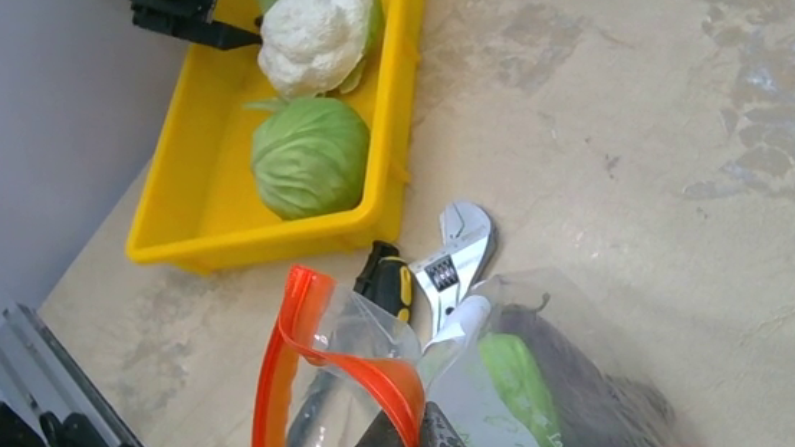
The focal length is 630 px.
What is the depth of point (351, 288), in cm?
47.9
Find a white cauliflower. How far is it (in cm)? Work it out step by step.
Pixel: (315, 22)
Edge pixels: (260, 32), (364, 47)
Span in the image = sqrt((364 - 260)^2 + (47 - 32)^2) = 105 px
Real span ≈ 9.5 cm
Distance from the camera = focal length * real span / span in the image = 630 * 9.5 / 105 = 57.0 cm
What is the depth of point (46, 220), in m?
0.662
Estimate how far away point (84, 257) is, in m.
0.661
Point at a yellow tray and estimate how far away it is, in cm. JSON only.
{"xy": [197, 176], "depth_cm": 60.1}
